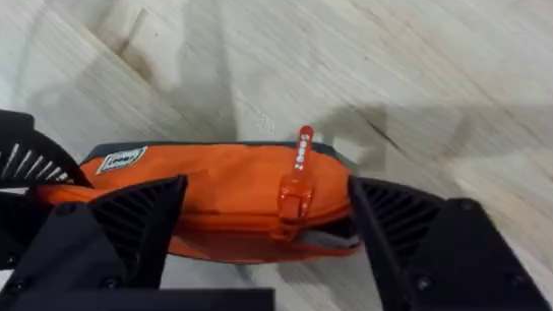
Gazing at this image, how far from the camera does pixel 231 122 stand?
0.297m

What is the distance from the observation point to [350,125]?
280 mm

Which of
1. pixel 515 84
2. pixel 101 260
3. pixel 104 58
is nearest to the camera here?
pixel 101 260

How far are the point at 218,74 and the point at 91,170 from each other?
0.395 ft

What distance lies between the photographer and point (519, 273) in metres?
0.113

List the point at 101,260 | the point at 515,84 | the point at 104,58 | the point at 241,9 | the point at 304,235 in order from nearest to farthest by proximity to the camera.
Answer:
the point at 101,260 < the point at 304,235 < the point at 515,84 < the point at 241,9 < the point at 104,58

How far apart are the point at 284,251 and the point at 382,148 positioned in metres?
0.114

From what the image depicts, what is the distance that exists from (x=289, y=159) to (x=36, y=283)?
0.156 m

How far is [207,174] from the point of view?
230mm

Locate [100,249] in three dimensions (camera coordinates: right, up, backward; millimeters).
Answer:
(-57, -31, -120)

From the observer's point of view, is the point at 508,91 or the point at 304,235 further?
the point at 508,91

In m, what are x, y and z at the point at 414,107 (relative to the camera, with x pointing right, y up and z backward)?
(0.099, 0.035, -0.271)

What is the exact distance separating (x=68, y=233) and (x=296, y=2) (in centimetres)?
22.9

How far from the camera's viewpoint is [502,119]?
261 millimetres

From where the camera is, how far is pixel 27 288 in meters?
0.107

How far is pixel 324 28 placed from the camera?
0.917ft

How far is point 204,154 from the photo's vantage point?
0.806 feet

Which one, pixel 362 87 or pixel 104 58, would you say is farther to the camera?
pixel 104 58

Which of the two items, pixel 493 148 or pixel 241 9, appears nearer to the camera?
pixel 493 148

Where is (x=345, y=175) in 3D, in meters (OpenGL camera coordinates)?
(0.043, -0.012, -0.234)

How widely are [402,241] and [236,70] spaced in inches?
7.97

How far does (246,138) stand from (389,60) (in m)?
0.122

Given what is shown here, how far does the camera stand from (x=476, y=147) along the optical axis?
0.265m
